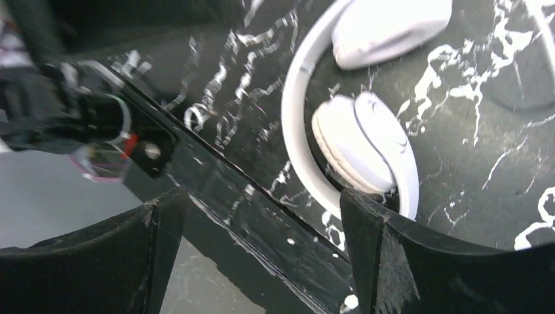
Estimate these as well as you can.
Query: What's the range from the camera to pixel column 311, row 84?
Result: ~29.6 centimetres
Query: What's the depth of pixel column 131, row 183 in this frame?
Result: ~40.3 centimetres
Query: How far apart, point to point, are pixel column 311, row 84 and pixel column 219, row 140?
Result: ~12.7 centimetres
Query: How much further away from here is pixel column 219, row 140 than pixel column 470, row 161?
Result: ~9.3 centimetres
Query: I need to know which is nearer the camera, pixel column 192, row 25 or pixel column 378, row 165.
Result: Pixel column 192, row 25
Query: Depth reading at pixel column 234, row 228?
Result: ~34.7 centimetres
